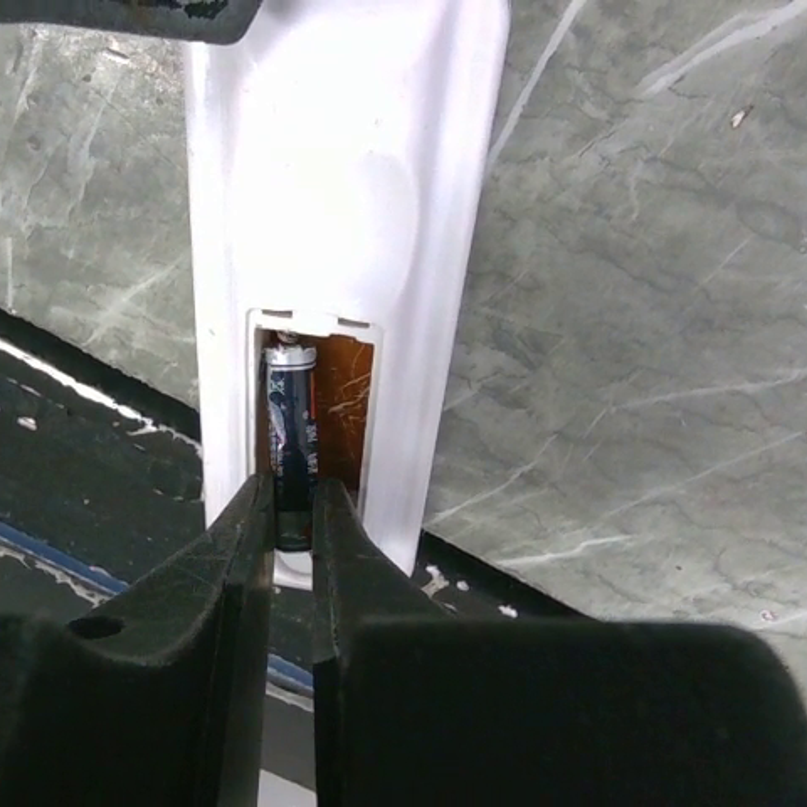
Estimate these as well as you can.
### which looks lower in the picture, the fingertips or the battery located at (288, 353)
the fingertips

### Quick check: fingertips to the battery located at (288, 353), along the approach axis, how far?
0.3 inches

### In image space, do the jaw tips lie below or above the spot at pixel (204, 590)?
above

